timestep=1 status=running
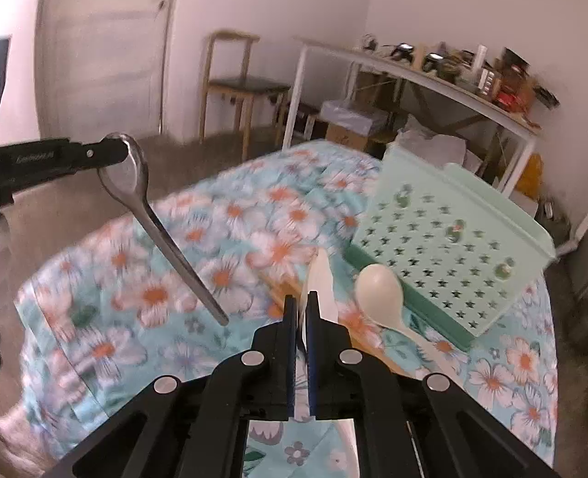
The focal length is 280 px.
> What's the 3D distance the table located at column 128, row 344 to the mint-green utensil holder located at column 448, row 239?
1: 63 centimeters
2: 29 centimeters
2
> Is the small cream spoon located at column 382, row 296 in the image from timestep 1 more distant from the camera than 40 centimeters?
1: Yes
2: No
2
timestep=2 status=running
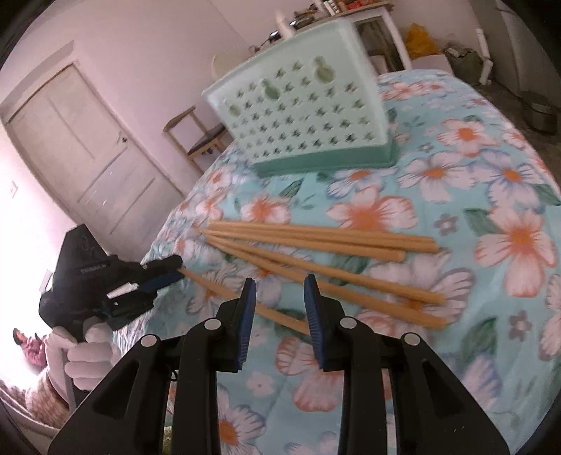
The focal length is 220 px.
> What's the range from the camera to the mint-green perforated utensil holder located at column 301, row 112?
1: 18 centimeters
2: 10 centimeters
1
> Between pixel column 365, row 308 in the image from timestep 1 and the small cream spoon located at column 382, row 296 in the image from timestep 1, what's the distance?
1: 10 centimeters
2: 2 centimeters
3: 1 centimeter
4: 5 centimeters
2
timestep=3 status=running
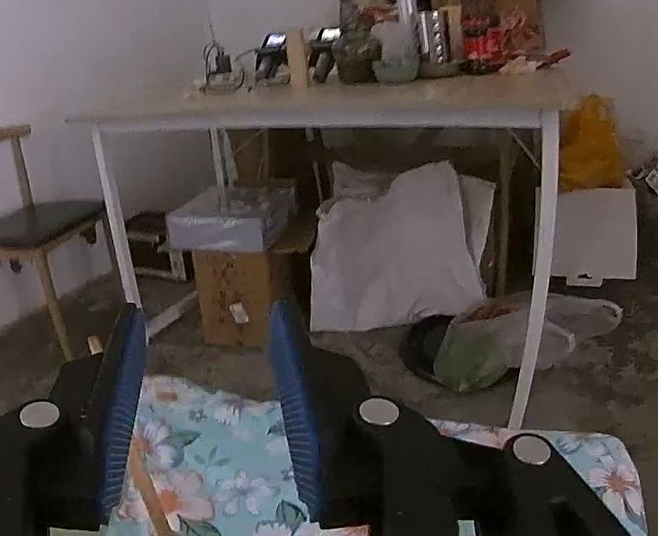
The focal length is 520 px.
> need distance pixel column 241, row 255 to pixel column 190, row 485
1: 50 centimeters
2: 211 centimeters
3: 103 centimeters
3
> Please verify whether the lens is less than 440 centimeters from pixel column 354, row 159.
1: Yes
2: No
1
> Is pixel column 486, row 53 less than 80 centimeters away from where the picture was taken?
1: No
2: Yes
1
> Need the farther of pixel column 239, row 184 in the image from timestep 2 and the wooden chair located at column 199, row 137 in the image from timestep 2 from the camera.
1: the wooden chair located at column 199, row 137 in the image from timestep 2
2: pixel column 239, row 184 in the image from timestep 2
1
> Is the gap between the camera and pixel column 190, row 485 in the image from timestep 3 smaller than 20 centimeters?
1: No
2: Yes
1
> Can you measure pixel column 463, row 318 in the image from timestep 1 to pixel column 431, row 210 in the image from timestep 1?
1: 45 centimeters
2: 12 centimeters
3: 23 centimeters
2
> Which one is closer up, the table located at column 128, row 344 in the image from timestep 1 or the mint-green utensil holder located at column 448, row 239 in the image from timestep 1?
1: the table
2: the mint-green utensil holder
1
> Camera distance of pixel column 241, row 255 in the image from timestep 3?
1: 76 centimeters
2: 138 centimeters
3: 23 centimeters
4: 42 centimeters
2
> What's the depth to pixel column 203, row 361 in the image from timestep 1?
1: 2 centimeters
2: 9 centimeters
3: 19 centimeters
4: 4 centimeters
3
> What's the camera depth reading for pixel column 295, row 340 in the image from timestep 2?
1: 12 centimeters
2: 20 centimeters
1
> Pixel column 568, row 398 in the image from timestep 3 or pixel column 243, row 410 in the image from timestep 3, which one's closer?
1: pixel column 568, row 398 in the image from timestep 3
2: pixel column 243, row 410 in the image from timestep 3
2
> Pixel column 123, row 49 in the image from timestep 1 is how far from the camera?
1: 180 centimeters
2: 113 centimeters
2
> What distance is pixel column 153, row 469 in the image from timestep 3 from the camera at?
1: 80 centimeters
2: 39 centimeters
2
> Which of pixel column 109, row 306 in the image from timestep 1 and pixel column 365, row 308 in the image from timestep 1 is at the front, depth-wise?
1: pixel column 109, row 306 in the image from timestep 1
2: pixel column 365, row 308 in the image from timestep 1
1
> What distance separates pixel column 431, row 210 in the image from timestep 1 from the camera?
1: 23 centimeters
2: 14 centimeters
1
